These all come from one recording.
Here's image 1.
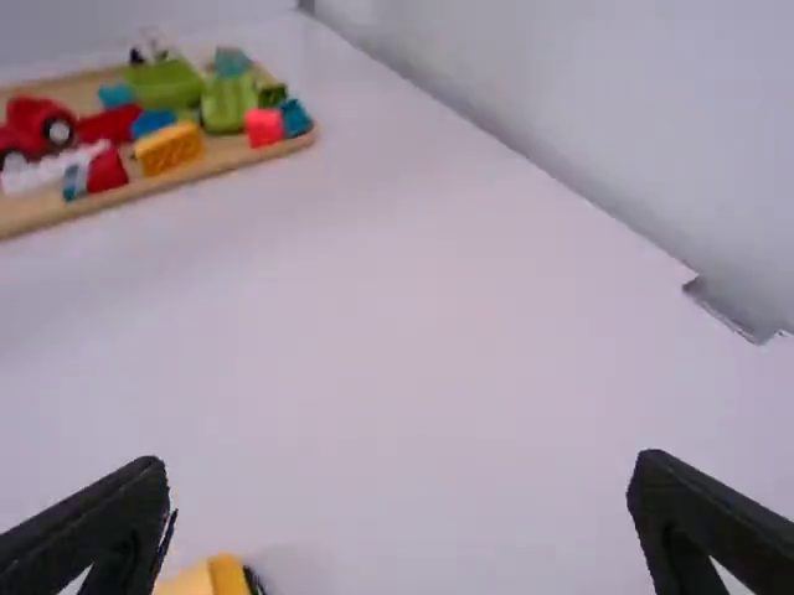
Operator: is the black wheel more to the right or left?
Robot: left
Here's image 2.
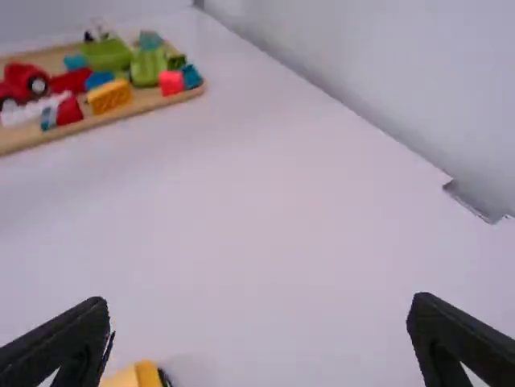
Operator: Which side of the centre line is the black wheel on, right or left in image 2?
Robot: left
